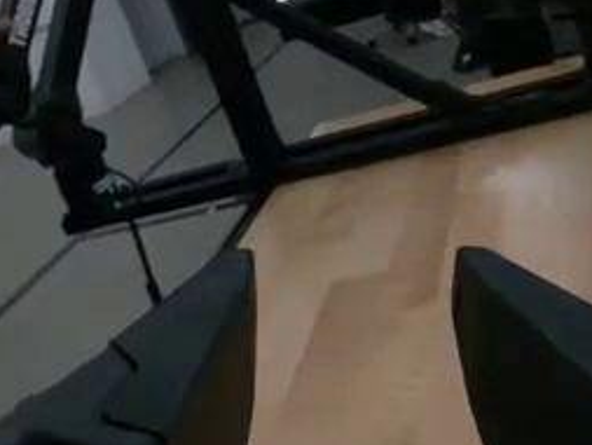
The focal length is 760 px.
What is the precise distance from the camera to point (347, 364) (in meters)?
0.477

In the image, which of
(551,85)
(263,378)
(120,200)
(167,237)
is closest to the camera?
(263,378)

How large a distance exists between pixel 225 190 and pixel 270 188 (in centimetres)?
5.6

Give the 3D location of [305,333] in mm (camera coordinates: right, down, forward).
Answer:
(6, 74, 524)

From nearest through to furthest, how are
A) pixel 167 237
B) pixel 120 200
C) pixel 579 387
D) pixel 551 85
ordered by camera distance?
pixel 579 387
pixel 551 85
pixel 167 237
pixel 120 200

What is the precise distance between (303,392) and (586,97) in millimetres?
410

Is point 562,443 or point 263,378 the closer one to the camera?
point 562,443

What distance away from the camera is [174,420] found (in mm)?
62

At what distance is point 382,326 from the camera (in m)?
0.498

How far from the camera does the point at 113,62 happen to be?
413.8 cm

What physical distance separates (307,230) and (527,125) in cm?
23.3

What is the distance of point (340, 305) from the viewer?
540 millimetres

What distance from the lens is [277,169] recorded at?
31.61 inches

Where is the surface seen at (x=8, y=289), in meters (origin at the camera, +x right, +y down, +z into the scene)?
(-1.165, 0.266, 3.080)

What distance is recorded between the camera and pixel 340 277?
578mm

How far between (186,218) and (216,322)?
77.6 cm

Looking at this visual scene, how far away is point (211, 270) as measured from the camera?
3.79 inches

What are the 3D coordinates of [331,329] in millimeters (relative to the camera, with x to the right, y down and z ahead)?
(23, 70, 520)

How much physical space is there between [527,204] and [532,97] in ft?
0.574

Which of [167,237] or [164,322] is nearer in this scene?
[164,322]

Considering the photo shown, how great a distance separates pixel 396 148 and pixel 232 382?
0.692 metres

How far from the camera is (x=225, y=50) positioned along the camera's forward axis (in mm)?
733

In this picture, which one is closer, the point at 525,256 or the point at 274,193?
the point at 525,256
